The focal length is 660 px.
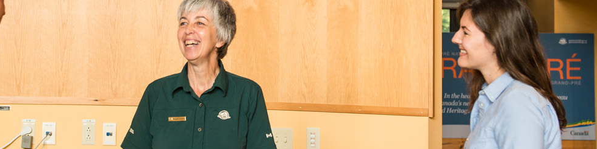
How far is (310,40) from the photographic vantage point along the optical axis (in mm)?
3378

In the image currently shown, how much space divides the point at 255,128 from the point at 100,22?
61.4 inches

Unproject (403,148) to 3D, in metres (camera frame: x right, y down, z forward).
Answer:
(0.52, 0.37, 3.32)

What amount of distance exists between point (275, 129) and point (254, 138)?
1137 millimetres

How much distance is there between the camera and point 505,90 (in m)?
1.54

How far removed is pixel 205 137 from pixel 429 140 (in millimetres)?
1470

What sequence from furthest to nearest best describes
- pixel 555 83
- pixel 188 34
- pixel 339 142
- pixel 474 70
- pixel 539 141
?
pixel 555 83 → pixel 339 142 → pixel 188 34 → pixel 474 70 → pixel 539 141

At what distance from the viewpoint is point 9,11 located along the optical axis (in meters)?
3.40

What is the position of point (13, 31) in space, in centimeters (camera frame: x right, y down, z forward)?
(-149, -23, 339)

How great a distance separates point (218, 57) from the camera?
228cm

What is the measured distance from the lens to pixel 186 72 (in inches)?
89.2

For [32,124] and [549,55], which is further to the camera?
[549,55]

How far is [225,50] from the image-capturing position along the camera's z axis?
230cm

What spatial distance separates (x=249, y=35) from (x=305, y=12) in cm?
31

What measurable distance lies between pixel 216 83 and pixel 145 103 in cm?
26

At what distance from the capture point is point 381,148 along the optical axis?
332 cm

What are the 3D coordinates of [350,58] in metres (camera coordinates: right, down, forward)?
(0.26, -0.08, 3.35)

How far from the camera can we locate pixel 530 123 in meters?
1.41

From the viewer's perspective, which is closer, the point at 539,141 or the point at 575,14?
the point at 539,141

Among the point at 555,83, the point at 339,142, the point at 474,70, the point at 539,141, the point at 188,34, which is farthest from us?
the point at 555,83

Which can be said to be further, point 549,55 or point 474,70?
point 549,55

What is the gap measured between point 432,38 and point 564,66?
669 centimetres

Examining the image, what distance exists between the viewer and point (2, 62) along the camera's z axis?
3.38 metres
